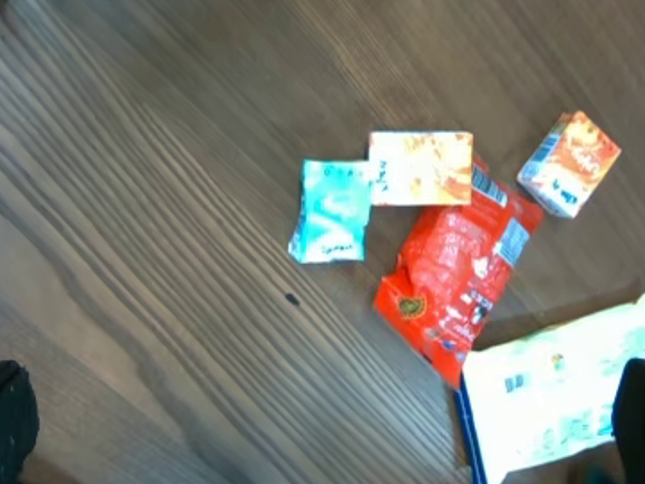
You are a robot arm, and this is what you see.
### Where is the red pouch left-right relative to the gripper fingers, and how far?
0.086 m to the right.

### Give the lateral move that would center the gripper on the orange carton at (565, 169).
0.193 m to the right.

### What's the camera depth reading for the orange carton at (565, 169)?
0.466 m.

